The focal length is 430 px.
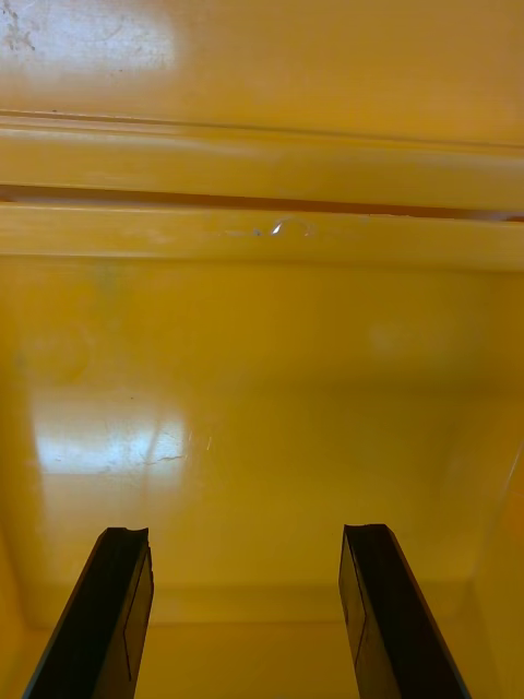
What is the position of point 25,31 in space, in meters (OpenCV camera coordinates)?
(-0.082, -0.112, 0.154)

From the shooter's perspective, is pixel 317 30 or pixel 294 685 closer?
pixel 317 30

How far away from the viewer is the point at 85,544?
261 mm

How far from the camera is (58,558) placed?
26.5cm

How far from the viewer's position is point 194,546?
0.264 metres

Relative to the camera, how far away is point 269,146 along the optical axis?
115mm

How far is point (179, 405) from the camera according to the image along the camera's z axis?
0.222 meters

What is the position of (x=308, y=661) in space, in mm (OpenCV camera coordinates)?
(38, 215, 282)

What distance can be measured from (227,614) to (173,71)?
1.041 ft

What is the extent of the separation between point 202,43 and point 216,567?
280 millimetres

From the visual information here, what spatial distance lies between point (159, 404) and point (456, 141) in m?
0.181

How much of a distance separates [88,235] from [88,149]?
0.023 metres

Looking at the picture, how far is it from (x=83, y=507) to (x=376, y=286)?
0.204 m

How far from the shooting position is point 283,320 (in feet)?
0.672

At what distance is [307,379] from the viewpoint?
0.717 ft

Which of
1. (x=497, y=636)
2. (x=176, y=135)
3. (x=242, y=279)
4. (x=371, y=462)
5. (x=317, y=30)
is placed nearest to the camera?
(x=176, y=135)

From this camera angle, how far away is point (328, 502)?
0.831ft

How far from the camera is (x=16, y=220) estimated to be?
0.119 meters

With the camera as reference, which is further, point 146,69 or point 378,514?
point 378,514

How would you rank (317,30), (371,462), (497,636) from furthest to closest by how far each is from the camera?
(497,636) → (371,462) → (317,30)

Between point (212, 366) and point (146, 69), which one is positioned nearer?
point (146, 69)

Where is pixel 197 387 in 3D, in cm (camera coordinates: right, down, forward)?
(-2.8, 2.4, 21.8)

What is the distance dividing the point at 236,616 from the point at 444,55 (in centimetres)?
33.7
